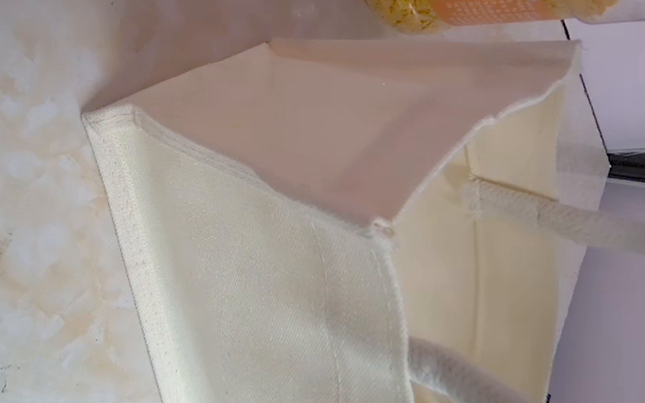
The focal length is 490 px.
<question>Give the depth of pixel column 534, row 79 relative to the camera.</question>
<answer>18.1 centimetres.</answer>
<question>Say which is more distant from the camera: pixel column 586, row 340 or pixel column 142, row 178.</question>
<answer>Pixel column 586, row 340.</answer>
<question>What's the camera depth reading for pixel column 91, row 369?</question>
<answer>22.3 centimetres.</answer>
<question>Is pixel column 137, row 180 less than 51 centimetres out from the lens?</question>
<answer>Yes.</answer>
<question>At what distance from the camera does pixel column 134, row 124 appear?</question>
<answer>18.9 centimetres.</answer>
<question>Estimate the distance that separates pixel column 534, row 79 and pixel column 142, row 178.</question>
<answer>14.9 centimetres.</answer>
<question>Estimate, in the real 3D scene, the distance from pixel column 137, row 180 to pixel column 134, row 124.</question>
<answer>2.8 centimetres.</answer>
